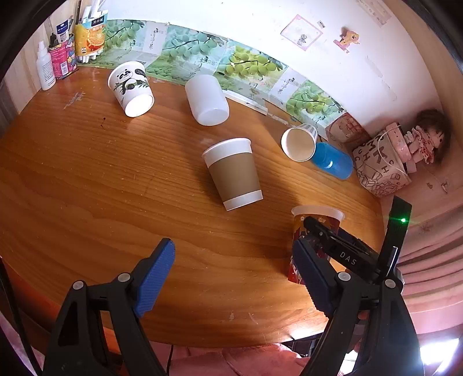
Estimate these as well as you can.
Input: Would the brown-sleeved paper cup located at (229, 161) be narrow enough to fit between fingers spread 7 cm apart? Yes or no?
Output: yes
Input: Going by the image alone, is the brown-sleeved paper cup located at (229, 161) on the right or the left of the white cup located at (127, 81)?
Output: right
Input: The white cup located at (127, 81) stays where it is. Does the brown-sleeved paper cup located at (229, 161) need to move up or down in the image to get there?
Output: up
